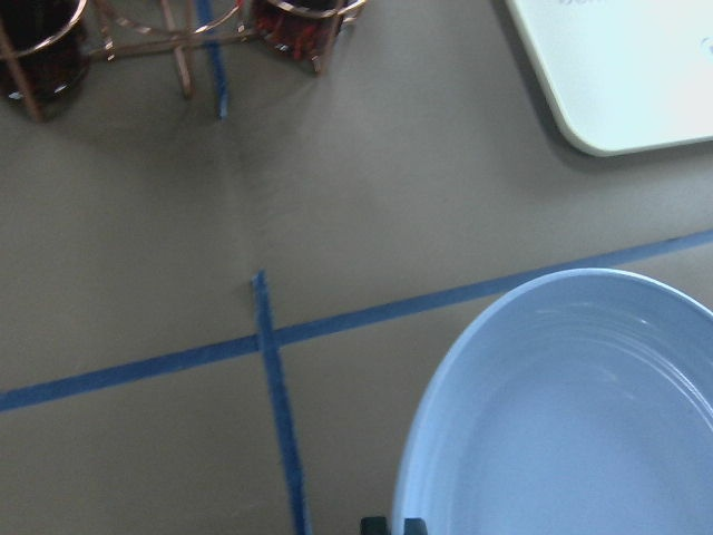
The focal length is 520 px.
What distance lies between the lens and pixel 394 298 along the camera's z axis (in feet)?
1.091

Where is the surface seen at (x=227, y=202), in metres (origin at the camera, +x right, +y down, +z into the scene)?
(-0.082, -0.043, 0.330)

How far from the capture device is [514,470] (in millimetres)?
215

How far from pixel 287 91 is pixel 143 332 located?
0.191 meters

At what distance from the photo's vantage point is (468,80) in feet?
1.331

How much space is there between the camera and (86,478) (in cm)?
26.7

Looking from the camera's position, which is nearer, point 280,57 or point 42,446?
point 42,446

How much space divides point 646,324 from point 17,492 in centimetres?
31.4

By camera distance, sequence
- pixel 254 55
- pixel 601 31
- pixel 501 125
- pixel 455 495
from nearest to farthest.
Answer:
1. pixel 455 495
2. pixel 254 55
3. pixel 501 125
4. pixel 601 31

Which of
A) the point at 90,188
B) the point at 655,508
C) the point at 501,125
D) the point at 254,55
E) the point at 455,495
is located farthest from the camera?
the point at 501,125

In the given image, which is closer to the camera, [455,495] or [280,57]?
[455,495]

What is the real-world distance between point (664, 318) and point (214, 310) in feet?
0.767

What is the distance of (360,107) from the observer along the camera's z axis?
376 millimetres

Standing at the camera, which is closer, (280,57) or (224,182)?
(224,182)

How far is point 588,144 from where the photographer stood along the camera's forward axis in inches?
15.66

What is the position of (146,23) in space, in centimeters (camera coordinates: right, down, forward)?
(-14.4, -16.9, 35.5)

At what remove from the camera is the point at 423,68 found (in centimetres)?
40.0

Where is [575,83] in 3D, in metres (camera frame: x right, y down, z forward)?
(0.180, -0.154, 0.425)

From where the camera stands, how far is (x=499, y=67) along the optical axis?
417 mm

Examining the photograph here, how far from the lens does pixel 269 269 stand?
12.65 inches

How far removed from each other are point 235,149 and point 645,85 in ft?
1.152

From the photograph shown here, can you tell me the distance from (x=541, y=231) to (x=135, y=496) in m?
0.308

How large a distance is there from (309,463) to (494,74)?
0.322 meters
